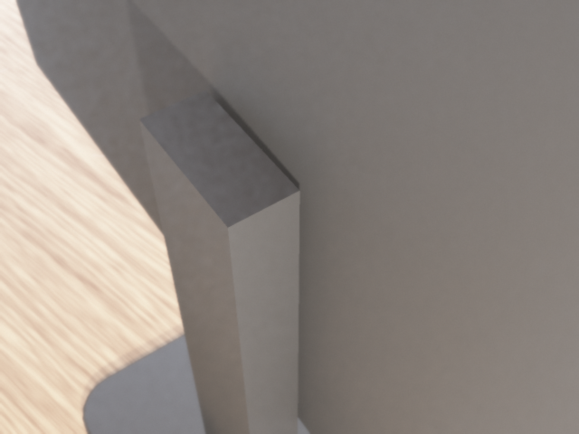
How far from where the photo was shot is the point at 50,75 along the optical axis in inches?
19.19

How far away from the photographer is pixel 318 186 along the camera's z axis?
216 millimetres

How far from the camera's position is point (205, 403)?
1.255 feet

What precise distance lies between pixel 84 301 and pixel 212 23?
0.350 meters

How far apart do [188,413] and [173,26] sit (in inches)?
11.13

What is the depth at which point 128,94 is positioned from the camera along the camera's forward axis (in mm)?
345

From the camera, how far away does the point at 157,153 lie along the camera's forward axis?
0.801 ft

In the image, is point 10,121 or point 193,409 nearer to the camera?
point 193,409

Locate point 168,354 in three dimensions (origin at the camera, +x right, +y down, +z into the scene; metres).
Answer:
(-0.079, 0.090, 0.495)

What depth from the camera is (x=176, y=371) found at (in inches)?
19.20

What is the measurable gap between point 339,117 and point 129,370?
0.345 metres

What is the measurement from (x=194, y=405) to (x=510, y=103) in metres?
0.379

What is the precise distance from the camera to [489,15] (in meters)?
0.127

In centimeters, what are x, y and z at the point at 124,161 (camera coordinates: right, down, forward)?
(-9.1, -3.1, 41.6)

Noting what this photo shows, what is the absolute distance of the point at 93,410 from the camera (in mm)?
470

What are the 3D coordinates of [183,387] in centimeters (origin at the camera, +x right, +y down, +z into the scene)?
(-6.7, 10.8, 48.0)

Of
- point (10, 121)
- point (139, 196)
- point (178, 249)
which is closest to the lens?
point (178, 249)

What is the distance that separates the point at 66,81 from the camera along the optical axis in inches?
17.81

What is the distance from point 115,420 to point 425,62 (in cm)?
37.8

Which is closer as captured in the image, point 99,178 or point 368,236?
point 368,236

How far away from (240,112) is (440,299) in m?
0.093

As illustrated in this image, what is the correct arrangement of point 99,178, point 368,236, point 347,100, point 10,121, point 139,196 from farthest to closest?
point 10,121
point 99,178
point 139,196
point 368,236
point 347,100
